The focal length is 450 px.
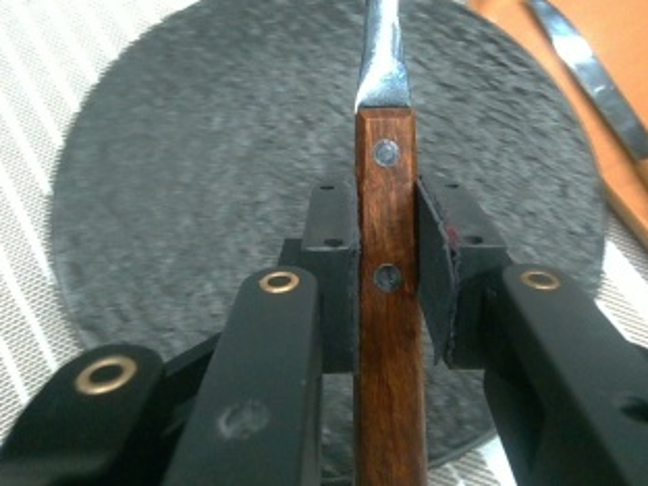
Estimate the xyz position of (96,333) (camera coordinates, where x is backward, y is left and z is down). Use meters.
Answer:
(-0.174, 0.084, 0.033)

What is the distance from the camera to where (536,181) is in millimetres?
198

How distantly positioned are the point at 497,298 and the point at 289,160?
0.440 ft

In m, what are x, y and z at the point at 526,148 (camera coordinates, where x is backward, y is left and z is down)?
(-0.202, -0.094, -0.044)

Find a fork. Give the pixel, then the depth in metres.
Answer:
(385, 306), 0.102 metres

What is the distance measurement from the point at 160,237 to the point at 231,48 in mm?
95

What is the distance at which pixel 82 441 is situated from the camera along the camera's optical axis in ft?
0.177

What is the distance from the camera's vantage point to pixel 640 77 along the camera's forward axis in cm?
21.7

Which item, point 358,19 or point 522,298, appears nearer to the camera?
point 522,298

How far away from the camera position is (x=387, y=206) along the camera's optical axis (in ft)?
0.351

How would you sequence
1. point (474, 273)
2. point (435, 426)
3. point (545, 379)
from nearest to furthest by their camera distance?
point (545, 379) → point (474, 273) → point (435, 426)

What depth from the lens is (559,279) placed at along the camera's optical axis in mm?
77

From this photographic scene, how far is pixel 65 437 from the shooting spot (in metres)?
0.055

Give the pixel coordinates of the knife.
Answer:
(636, 129)

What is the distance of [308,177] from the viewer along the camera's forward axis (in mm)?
193

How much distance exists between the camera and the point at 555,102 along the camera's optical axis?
20.7 centimetres

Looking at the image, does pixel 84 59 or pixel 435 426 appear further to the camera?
pixel 84 59

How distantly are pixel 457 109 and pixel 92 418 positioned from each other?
19.4cm
